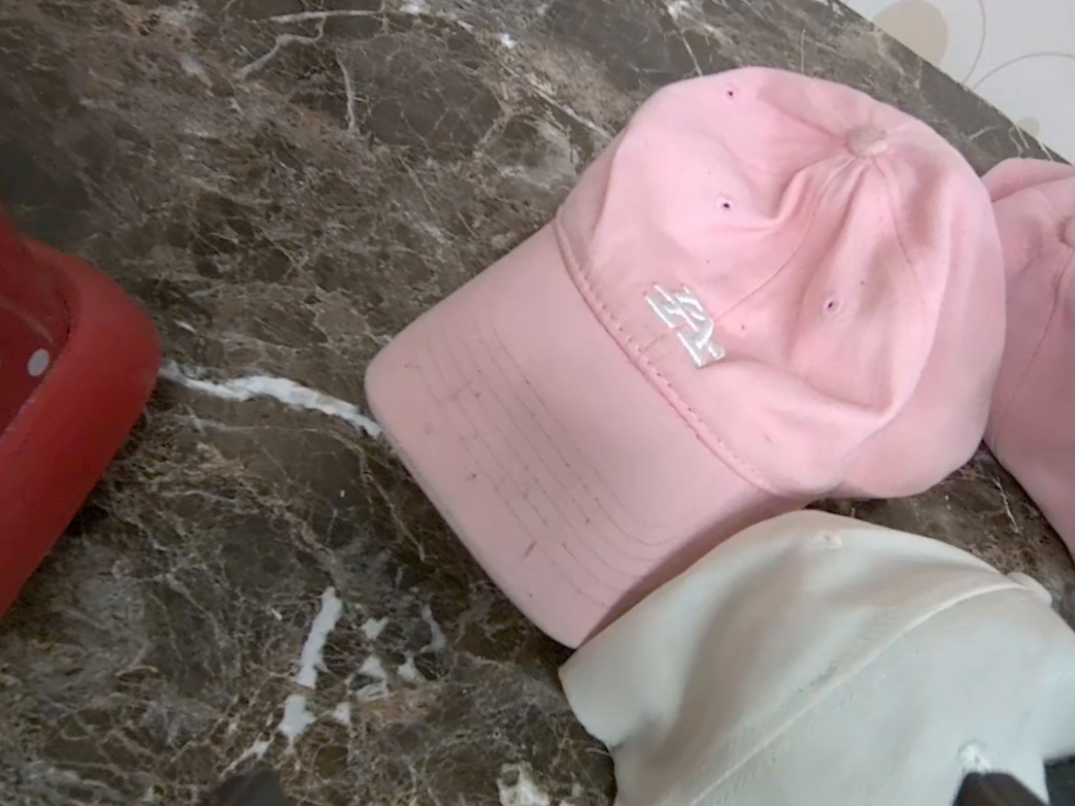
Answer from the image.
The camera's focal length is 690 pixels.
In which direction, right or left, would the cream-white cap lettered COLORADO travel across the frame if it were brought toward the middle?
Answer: left
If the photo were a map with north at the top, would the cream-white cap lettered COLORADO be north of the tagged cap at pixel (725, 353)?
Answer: no
